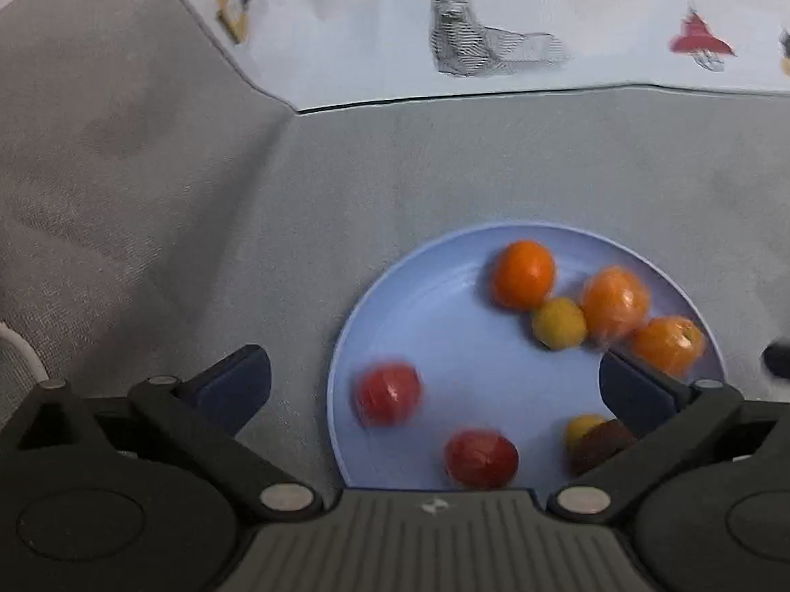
I'm curious, is the orange at <522, 279> wider than 0.64 in?

yes

The blue plate at <427, 313> doesn't move. Which direction in the frame, up or down, does the red fruit at <480, 459> have to travel to reach it?

up

Along the camera's axes, how far is it from the red fruit at <480, 459> to the orange at <522, 279> in each of left/right, up/down and forward/back?

right: 1.0 in, then up: 2.8 in, then forward: 2.3 in

